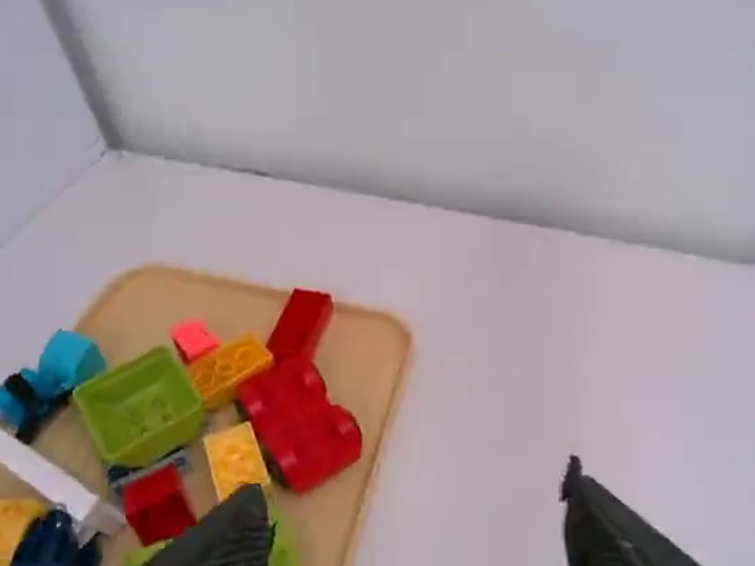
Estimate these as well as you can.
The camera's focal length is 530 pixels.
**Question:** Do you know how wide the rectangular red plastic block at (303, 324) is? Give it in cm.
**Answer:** 3.6 centimetres

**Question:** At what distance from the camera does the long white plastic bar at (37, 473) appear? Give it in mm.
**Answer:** 311 millimetres

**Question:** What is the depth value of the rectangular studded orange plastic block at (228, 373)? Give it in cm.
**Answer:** 38.3 centimetres

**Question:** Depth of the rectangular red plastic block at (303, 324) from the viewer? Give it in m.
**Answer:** 0.417 metres

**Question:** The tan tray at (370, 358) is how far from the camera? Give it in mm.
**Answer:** 424 millimetres

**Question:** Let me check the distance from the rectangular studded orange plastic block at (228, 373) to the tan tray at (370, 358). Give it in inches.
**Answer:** 4.3 inches

